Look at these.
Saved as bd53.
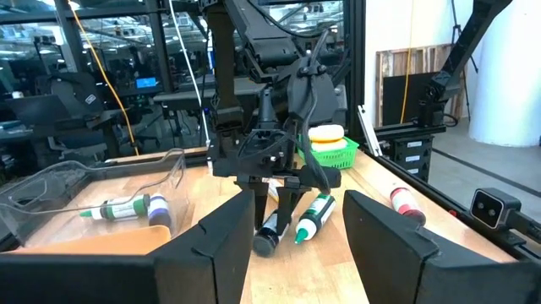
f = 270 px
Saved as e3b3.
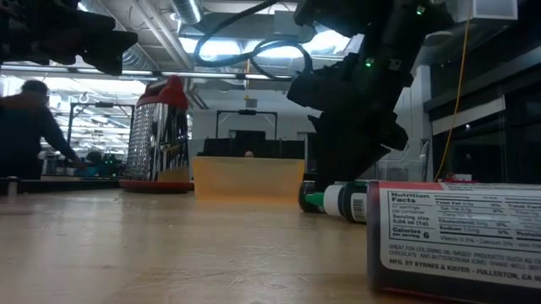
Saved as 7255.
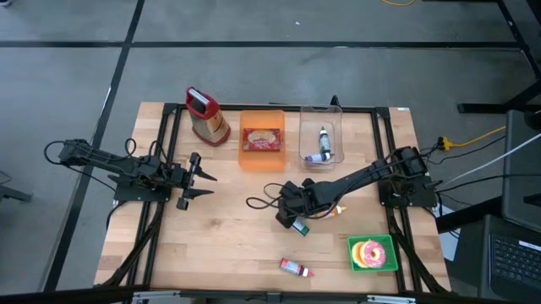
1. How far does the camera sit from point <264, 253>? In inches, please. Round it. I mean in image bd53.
15 inches
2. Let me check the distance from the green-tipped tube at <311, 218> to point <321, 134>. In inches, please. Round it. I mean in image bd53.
11 inches
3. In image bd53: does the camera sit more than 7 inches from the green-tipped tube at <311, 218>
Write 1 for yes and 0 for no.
1
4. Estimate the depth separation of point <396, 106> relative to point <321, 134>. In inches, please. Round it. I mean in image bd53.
108 inches
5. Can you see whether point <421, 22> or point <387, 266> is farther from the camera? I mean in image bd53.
Point <421, 22>
